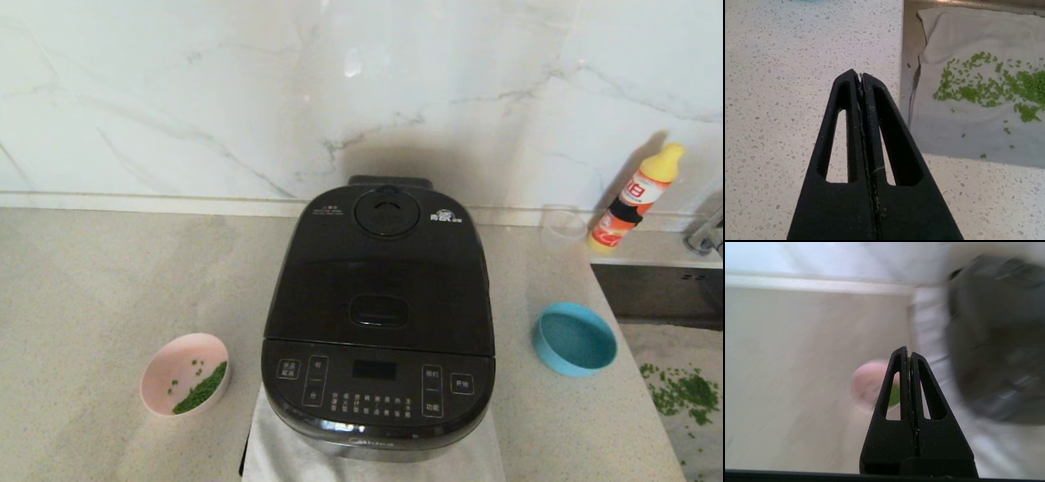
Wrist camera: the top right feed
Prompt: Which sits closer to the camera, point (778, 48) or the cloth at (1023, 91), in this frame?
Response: point (778, 48)

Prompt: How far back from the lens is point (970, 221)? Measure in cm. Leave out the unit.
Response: 30.3

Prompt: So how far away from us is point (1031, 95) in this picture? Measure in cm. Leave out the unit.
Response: 57.6

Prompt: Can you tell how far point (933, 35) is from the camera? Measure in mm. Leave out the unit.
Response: 597

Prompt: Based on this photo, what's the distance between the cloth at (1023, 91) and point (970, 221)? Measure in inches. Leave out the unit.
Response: 13.4

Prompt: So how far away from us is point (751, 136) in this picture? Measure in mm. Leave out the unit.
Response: 290

